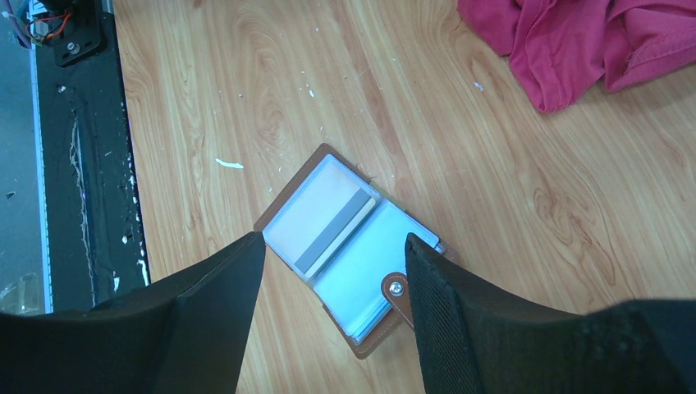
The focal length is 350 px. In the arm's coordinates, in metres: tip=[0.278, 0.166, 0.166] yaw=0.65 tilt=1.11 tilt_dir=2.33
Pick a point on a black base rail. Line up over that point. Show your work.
Black base rail: pixel (74, 164)
Going straight down, the gripper lands at: (374, 258)
Offset right in the image ≈ -0.345 m
Offset up in the image ≈ 0.110 m
Image right, in the arm's axes = (cos(yaw), sin(yaw)) = (cos(0.65), sin(0.65)) = (0.796, 0.605)
Image up, in the arm's axes = (-sin(yaw), cos(yaw)) = (-0.605, 0.796)
Move = offset right × image right + offset up × image up = -0.345 × (0.796, 0.605) + 0.110 × (-0.605, 0.796) = (-0.341, -0.121) m
Target = tip + move = (0.278, 0.166) + (-0.341, -0.121) = (-0.063, 0.045) m
Distance to move = √((-0.341)² + (-0.121)²) = 0.362 m
Lined up to begin with (within 0.02 m)? 0.362 ≥ 0.02, so no
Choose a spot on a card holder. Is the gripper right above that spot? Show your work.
Card holder: pixel (345, 246)
Going straight down, the gripper lands at: (374, 258)
Offset right in the image ≈ -0.026 m
Offset up in the image ≈ 0.011 m
Image right, in the arm's axes = (cos(yaw), sin(yaw)) = (cos(0.65), sin(0.65)) = (0.796, 0.605)
Image up, in the arm's axes = (-sin(yaw), cos(yaw)) = (-0.605, 0.796)
Move = offset right × image right + offset up × image up = -0.026 × (0.796, 0.605) + 0.011 × (-0.605, 0.796) = (-0.027, -0.007) m
Target = tip + move = (0.278, 0.166) + (-0.027, -0.007) = (0.251, 0.159) m
Distance to move = √((-0.027)² + (-0.007)²) = 0.028 m
Lined up (within 0.02 m)? 0.028 ≥ 0.02, so no
